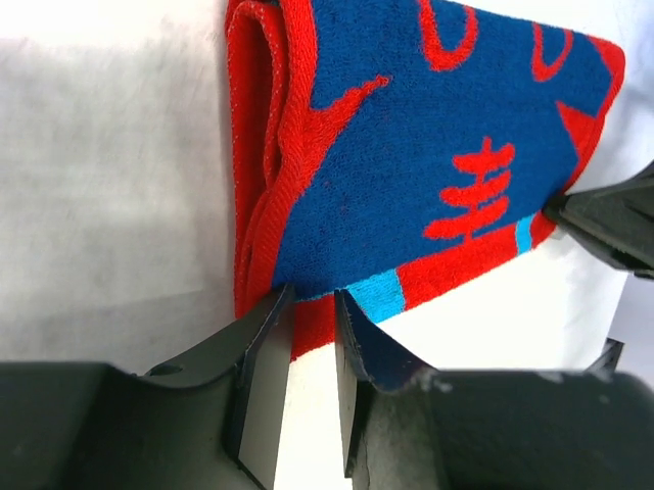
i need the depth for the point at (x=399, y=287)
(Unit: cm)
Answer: Around 18.5 centimetres.
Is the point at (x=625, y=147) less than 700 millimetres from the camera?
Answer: Yep.
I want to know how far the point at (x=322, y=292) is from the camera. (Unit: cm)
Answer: Around 15.4 centimetres.
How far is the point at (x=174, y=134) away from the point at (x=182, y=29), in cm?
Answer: Around 2.7 centimetres.
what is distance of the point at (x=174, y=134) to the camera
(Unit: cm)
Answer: Around 11.2 centimetres.
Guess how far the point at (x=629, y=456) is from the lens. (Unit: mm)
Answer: Around 29 millimetres.
